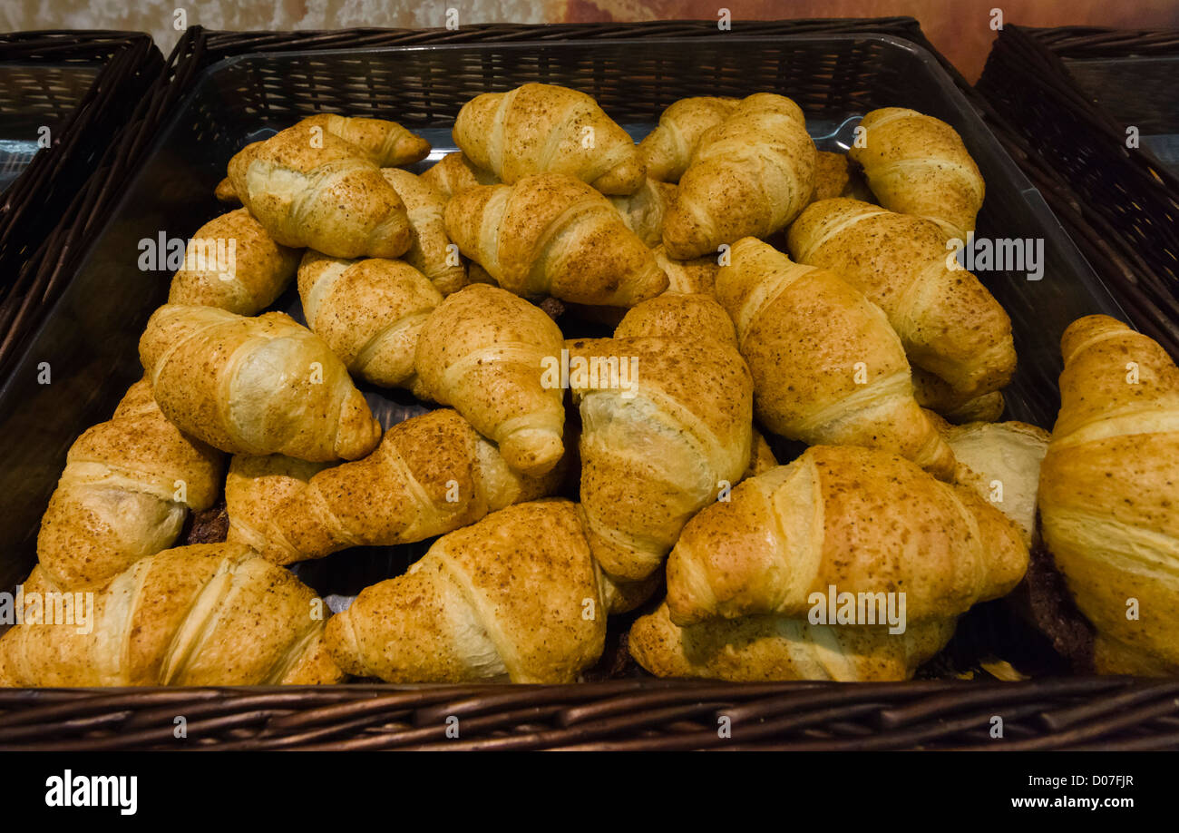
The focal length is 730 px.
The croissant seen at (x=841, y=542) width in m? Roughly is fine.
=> 0.06 m.
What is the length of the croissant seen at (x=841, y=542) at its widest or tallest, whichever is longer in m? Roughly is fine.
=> 0.14 m.
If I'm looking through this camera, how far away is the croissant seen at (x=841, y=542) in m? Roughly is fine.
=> 0.28 m.
